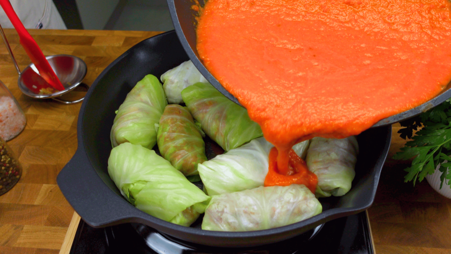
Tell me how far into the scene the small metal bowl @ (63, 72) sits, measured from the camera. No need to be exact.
24 in
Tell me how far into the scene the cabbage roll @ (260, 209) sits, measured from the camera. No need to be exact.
16 in
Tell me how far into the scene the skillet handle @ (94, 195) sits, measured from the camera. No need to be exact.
15 in
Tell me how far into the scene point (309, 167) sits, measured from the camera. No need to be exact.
18 in
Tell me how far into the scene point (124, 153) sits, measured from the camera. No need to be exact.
18 in
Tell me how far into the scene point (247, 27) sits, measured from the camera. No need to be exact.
17 in
